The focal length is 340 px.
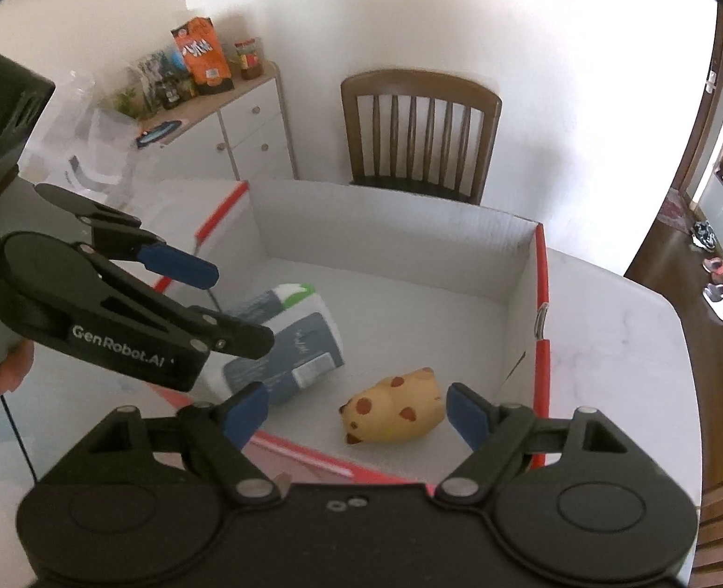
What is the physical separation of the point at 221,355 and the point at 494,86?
94.4 centimetres

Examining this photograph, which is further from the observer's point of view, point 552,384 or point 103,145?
point 103,145

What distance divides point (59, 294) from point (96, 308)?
0.013 m

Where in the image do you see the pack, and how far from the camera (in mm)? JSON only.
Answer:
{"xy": [296, 348], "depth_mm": 264}

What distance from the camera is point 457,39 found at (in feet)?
2.364

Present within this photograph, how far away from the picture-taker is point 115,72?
2.173 ft

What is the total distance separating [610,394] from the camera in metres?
0.263

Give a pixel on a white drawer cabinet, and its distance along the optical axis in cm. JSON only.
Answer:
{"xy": [235, 127], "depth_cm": 86.4}

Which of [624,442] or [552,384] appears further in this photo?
[552,384]

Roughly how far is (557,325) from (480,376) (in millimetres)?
109

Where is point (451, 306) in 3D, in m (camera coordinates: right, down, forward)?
(0.089, 0.012, 0.339)

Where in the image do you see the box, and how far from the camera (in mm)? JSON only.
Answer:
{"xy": [390, 235], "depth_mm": 320}

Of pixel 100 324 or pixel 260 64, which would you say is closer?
pixel 100 324

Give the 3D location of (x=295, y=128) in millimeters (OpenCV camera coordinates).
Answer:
(-229, -583, 1114)

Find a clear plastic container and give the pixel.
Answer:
(104, 145)

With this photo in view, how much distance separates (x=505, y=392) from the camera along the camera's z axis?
24.6cm

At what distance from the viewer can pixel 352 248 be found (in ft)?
1.145

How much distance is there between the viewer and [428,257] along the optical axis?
0.325m

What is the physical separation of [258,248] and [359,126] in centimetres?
75.9

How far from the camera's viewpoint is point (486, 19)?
2.117ft

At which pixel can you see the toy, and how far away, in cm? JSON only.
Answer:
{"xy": [393, 408], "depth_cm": 23.2}

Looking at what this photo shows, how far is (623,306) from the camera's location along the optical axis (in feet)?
1.069
